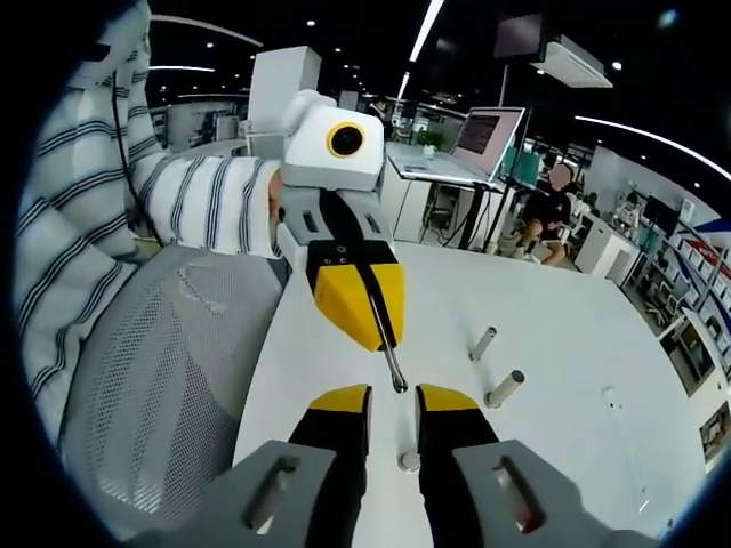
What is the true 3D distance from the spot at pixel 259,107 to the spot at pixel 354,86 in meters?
2.18
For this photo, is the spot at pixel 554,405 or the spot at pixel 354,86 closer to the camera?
spot at pixel 554,405
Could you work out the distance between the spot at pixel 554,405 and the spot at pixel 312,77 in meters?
4.29
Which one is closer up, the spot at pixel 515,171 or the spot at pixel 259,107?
spot at pixel 515,171
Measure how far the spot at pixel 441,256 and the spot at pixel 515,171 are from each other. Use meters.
1.48
